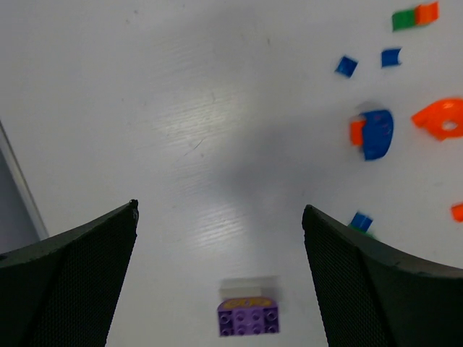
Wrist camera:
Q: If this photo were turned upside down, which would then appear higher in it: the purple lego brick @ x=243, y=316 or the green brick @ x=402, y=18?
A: The purple lego brick
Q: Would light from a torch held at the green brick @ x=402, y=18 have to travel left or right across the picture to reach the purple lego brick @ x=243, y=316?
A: Left
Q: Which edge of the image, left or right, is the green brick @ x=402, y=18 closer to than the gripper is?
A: Right
